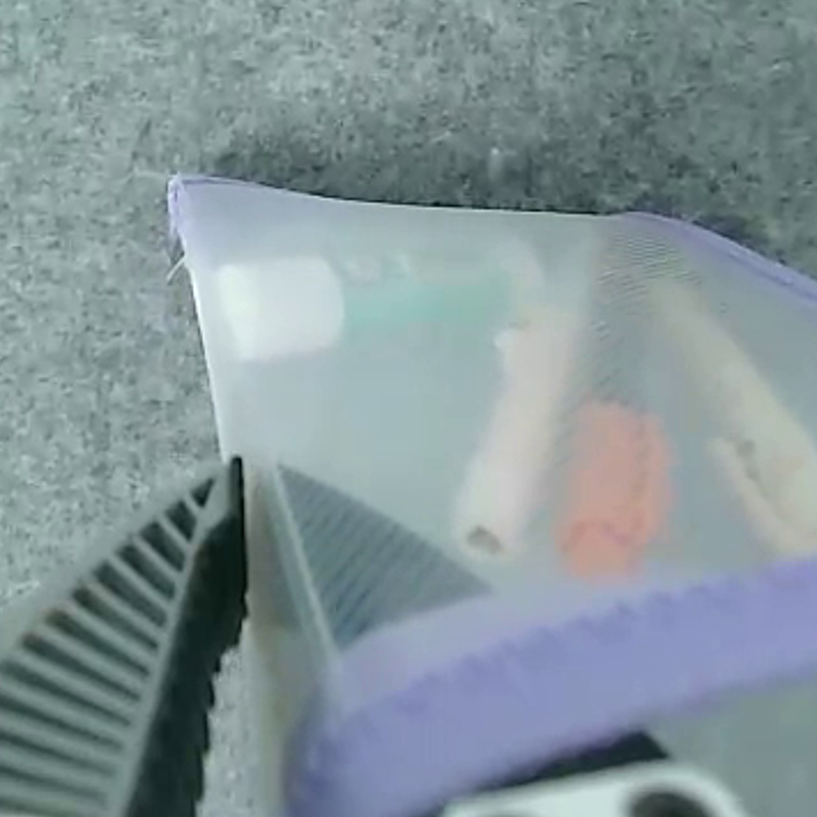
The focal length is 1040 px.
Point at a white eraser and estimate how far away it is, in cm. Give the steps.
Position in the image: (279, 302)
Endpoints: (226, 315), (344, 298)
Size in pixels = √((344 − 226)² + (315 − 298)²) = 119 px
Actual size ≈ 2.9 cm
Distance from the camera = focal length × actual size ÷ size in pixels = 1040 × 2.9 ÷ 119 = 25.3 cm
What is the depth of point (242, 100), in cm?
28.2
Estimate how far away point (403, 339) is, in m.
0.254
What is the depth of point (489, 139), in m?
0.278
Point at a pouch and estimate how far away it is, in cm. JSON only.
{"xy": [406, 392], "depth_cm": 25.2}
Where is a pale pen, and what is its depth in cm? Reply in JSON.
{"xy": [512, 438], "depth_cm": 24.8}
